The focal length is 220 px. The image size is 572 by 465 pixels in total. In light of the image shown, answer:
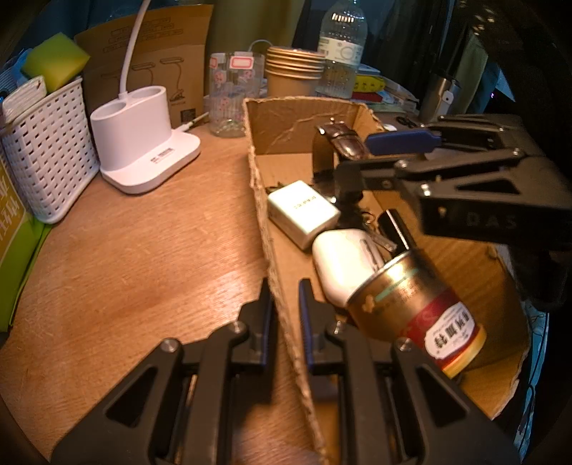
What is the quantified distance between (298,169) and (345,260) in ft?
0.38

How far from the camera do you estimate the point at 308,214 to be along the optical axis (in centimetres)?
14.6

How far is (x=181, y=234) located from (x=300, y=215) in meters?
0.09

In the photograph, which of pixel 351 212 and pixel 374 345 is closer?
pixel 374 345

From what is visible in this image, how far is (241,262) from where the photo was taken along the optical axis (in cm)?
14.3

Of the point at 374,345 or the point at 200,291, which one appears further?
the point at 200,291

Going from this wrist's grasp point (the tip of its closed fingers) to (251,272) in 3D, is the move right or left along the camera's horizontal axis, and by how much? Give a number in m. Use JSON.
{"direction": "left", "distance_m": 0.021}

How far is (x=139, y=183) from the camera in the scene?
0.524 feet

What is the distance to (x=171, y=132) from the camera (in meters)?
0.22

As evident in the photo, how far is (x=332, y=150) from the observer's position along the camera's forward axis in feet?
0.56

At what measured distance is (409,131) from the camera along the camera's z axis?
12.2 centimetres

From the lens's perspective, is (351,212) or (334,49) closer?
(351,212)

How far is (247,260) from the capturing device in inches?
5.69

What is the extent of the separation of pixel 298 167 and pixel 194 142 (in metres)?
0.12

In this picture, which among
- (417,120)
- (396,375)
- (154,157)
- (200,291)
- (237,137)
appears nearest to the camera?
(396,375)

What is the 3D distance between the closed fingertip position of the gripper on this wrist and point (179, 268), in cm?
6.9

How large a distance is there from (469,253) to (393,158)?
0.268 ft

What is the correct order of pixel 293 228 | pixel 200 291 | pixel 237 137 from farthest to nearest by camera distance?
pixel 237 137 > pixel 293 228 > pixel 200 291

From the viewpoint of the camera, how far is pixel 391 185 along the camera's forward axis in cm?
10.0

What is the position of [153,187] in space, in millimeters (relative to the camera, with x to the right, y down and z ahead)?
(-118, -40, 173)

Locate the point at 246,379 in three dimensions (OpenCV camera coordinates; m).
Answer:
(-0.020, 0.080, 0.099)

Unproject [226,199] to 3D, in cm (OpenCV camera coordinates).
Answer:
(-4.7, -2.7, 17.7)

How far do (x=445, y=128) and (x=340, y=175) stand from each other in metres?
0.09

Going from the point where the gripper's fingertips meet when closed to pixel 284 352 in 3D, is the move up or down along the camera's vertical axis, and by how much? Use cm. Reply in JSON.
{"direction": "down", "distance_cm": 3.4}

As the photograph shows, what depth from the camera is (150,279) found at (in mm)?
123

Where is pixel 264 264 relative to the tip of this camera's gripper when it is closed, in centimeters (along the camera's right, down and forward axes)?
(-1.3, -1.3, 1.4)

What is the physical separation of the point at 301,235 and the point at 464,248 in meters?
0.11
